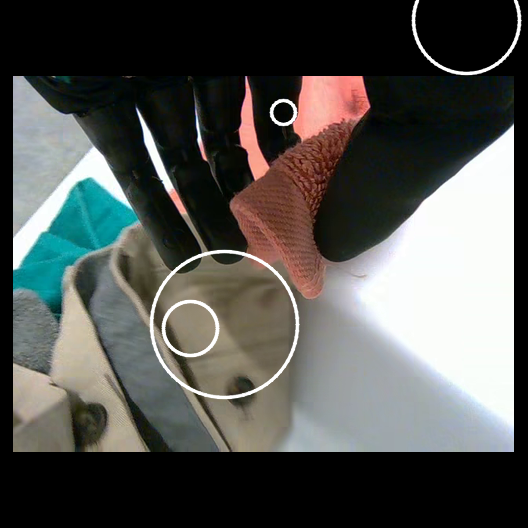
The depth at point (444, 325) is 0.236 metres.
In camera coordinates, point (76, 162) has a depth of 0.658 metres.
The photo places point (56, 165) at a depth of 0.640 metres.
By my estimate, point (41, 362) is 0.210 metres from the camera.
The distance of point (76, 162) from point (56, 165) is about 0.039 metres.
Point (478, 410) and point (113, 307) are 0.244 metres apart.
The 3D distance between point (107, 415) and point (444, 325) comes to 0.234 metres.
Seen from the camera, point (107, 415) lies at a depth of 0.150 metres.
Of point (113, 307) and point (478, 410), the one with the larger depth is point (478, 410).
